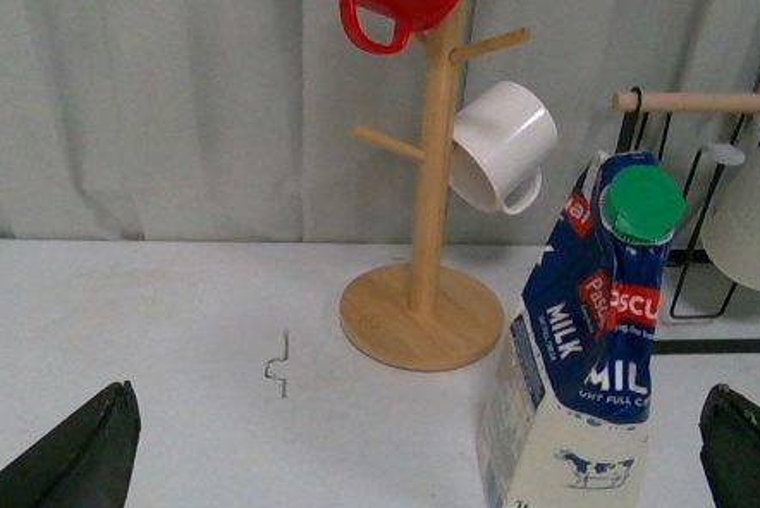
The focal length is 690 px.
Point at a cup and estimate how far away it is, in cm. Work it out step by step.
Pixel: (506, 131)
Edge pixels: (479, 210), (520, 85)
Apparent size = sqrt((520 - 479)^2 + (210 - 85)^2) = 132 px
True size: about 9.1 cm
Distance = focal length * true size / apparent size = 690 * 9.1 / 132 = 47.6 cm
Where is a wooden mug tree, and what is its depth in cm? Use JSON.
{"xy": [422, 315], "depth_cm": 51.8}
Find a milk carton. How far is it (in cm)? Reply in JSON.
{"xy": [563, 433], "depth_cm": 31.3}
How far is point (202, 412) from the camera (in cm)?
44.9
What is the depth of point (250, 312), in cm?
54.2
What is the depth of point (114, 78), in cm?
51.2
